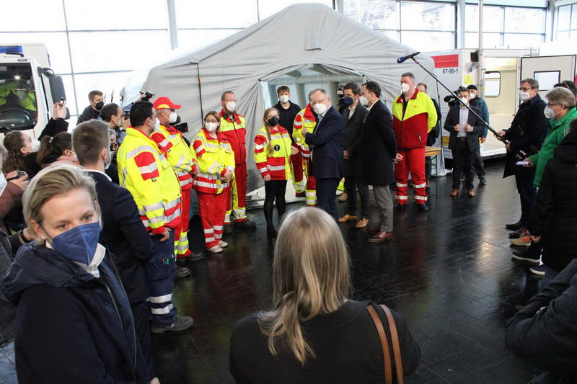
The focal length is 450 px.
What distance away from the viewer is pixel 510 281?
4.36 meters

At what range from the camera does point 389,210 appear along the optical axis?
566 cm

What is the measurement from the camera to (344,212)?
716 cm

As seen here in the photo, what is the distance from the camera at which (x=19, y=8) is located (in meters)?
10.9

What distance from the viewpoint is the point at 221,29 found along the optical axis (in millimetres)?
13641

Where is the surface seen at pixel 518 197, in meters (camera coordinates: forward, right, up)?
(7.44, 3.78, -0.08)

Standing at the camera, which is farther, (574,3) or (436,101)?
(574,3)

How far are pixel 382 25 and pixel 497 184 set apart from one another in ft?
32.3

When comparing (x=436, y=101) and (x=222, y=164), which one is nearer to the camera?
(x=222, y=164)

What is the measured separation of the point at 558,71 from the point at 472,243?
6403 mm

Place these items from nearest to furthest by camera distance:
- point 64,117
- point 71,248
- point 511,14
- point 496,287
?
point 71,248, point 496,287, point 64,117, point 511,14

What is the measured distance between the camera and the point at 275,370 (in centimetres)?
135

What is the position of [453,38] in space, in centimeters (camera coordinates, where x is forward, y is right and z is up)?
(1766, 641, 597)

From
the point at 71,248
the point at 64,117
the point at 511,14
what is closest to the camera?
the point at 71,248

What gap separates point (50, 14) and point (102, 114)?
780cm

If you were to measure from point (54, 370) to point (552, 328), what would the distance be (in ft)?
4.90

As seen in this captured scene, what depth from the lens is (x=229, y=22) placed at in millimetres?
13719

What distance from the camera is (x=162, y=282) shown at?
356 centimetres

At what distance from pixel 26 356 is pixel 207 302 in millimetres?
2958

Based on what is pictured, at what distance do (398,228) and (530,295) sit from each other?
2262 millimetres

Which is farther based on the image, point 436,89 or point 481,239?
point 436,89

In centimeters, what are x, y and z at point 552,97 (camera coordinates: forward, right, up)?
(426, 248, 89)

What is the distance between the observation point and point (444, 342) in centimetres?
336
